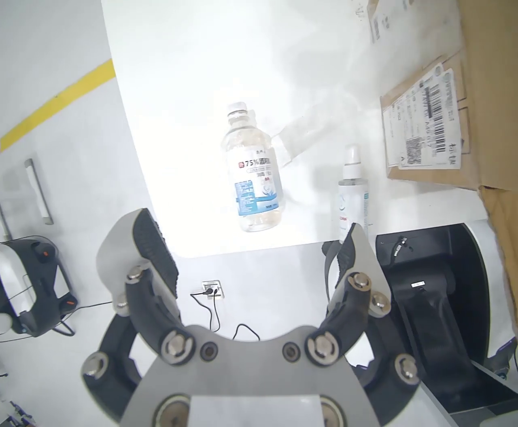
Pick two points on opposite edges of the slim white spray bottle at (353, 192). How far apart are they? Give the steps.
Real span ≈ 3.9 cm
Opposite edges: (338, 192), (368, 192)
Span in pixels = 368 - 338 = 30 px
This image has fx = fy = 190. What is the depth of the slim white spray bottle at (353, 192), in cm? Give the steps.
Depth = focal length × real span / span in pixels = 190 × 3.9 / 30 = 24.7 cm
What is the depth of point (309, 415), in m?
0.045
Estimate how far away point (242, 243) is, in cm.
35.0
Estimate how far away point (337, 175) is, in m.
0.290
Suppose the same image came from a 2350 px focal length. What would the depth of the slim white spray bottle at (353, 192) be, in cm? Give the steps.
Depth = focal length × real span / span in pixels = 2350 × 3.9 / 30 = 305.5 cm
